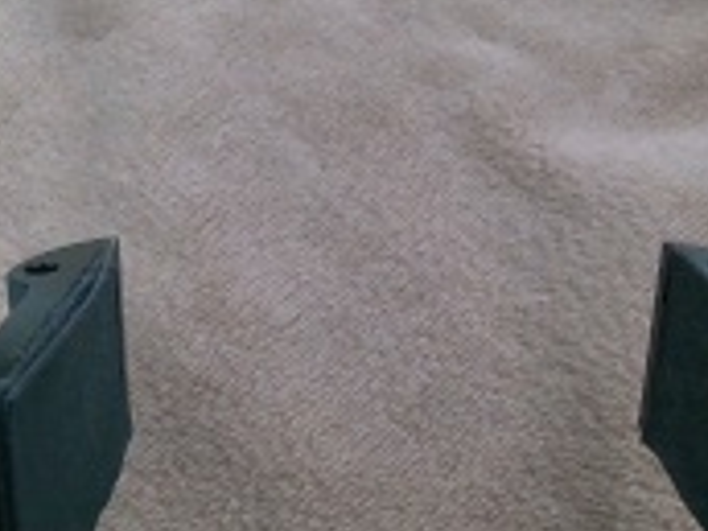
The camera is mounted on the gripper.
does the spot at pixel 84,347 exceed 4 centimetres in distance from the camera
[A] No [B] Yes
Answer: B
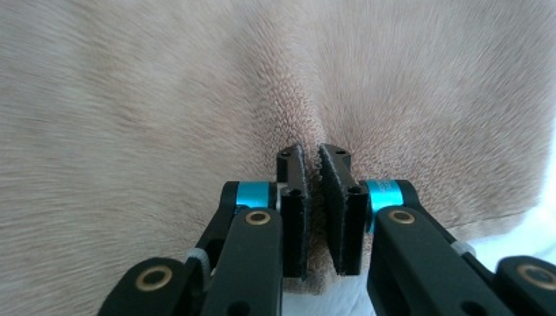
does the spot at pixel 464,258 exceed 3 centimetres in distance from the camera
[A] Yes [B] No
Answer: A
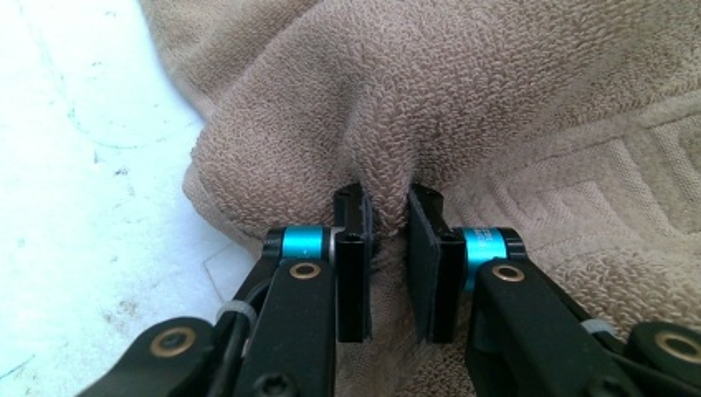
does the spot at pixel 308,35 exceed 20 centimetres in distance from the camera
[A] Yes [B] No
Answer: B
